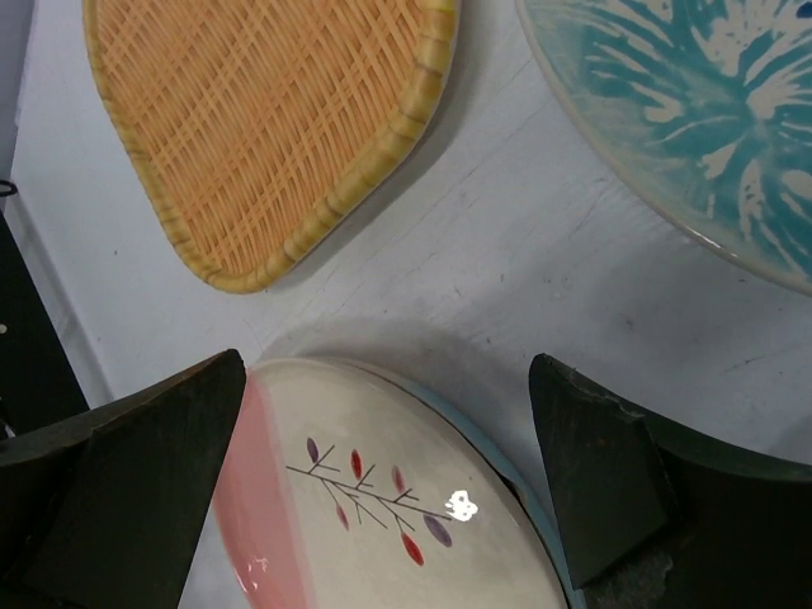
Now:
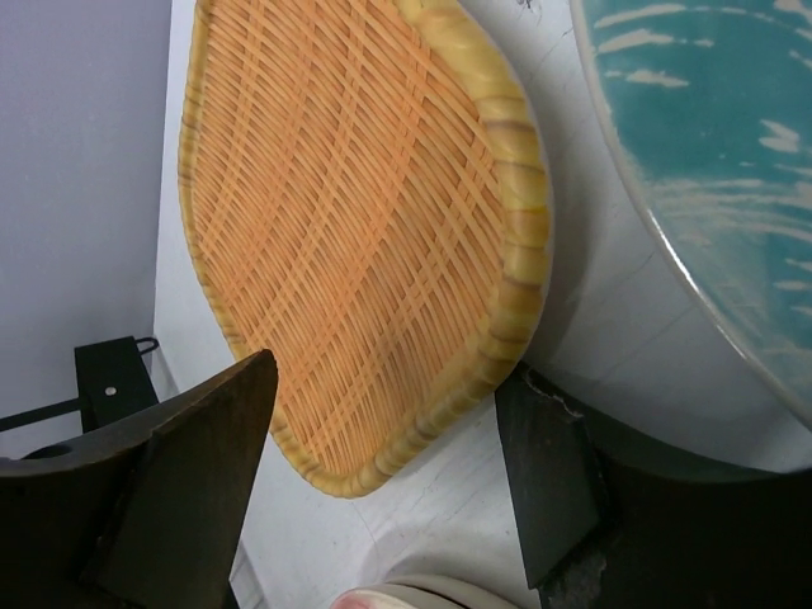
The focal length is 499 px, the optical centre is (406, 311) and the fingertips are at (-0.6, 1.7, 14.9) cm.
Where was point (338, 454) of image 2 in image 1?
[242, 257]
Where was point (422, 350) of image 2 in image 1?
[337, 147]
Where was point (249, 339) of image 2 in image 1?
[154, 157]
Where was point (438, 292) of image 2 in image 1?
[357, 96]
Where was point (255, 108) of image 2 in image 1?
out of view
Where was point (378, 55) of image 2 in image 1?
out of view
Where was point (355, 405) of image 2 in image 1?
[265, 210]
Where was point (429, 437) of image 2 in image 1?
[339, 215]
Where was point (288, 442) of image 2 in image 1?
[191, 252]
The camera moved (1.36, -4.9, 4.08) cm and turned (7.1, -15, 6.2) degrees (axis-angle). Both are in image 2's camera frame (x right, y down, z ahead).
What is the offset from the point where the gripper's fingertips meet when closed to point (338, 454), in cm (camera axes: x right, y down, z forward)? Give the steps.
Match in image 1: (242, 257)
Lens distortion: small
Corrected for the turn = (242, 257) rotated by (-7.1, 15, -6.2) degrees = (377, 331)
Disparity in y = 331 - 454 = -123 px
Pixels from centre = 331 - 311 = 20 px
Depth = (focal length × move down - pixels from centre × move ahead) / disparity = (499 × (-4.9) - 20 × 4.08) / (-123) = (-2445.1 - 81.6) / (-123) = -2526.7 / (-123) = 20.5 cm
Right of the camera = (x - centre x) × depth / focal length = (338 - 406) × 20.5 / 499 = -2.8 cm
Down from the camera = (y - centre y) × depth / focal length = (454 - 311) × 20.5 / 499 = 5.9 cm
Offset = (right, down, depth) - fingertips = (-2.8, 5.9, 20.5) - (-0.6, 1.7, 14.9) = (-2.2, 4.2, 5.6) cm
Between the fingers? no
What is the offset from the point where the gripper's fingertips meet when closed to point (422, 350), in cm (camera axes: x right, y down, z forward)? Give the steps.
Match in image 1: (337, 147)
Lens distortion: small
Corrected for the turn = (337, 147) rotated by (-7.1, 15, -6.2) degrees = (455, 215)
Disparity in y = 215 - 350 = -135 px
Pixels from centre = 215 - 311 = -96 px
Depth = (focal length × move down - pixels from centre × move ahead) / disparity = (499 × (-4.9) - (-96) × 4.08) / (-135) = (-2445.1 - (-391.68)) / (-135) = -2053.42 / (-135) = 15.2 cm
Right of the camera = (x - centre x) × depth / focal length = (422 - 406) × 15.2 / 499 = 0.5 cm
Down from the camera = (y - centre y) × depth / focal length = (350 - 311) × 15.2 / 499 = 1.2 cm
Offset = (right, down, depth) - fingertips = (0.5, 1.2, 15.2) - (-0.6, 1.7, 14.9) = (1.1, -0.5, 0.3) cm
Between the fingers? maybe
